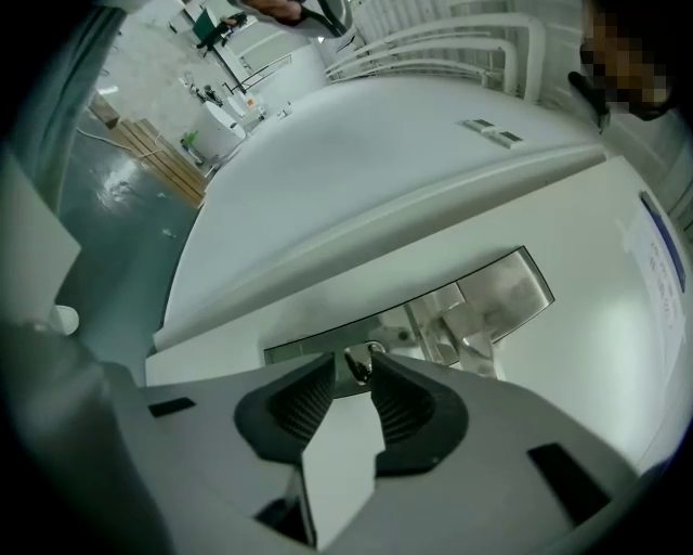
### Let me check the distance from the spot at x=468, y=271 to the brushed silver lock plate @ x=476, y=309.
1.5 inches

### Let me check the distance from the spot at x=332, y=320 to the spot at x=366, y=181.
11.5 inches

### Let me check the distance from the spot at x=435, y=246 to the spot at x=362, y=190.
8.5 inches

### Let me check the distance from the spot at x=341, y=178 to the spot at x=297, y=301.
12.4 inches

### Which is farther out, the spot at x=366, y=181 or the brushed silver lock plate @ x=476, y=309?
the spot at x=366, y=181

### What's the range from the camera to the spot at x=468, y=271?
5.4 inches

